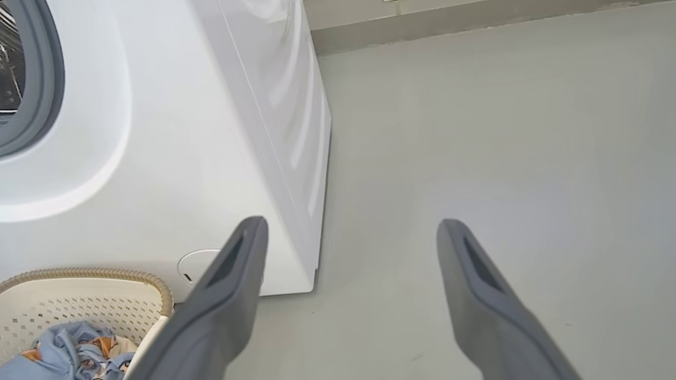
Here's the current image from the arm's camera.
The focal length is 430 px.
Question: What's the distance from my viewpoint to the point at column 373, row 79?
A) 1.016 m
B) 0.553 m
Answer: A)

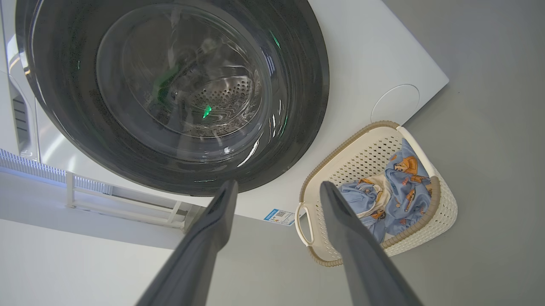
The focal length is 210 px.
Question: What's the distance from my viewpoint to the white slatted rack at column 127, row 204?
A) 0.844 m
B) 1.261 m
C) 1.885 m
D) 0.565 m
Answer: C)

